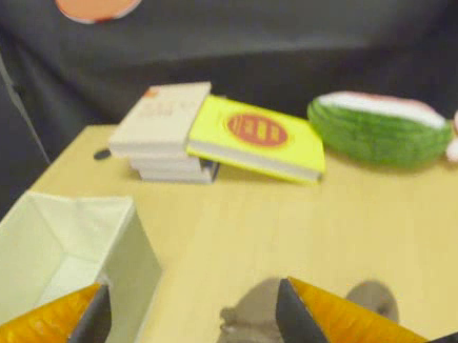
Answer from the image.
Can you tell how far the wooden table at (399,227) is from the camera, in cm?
46.8cm
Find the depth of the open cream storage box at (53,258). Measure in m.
0.511m
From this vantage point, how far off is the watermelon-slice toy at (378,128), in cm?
55.5cm
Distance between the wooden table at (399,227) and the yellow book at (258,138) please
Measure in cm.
31.5cm
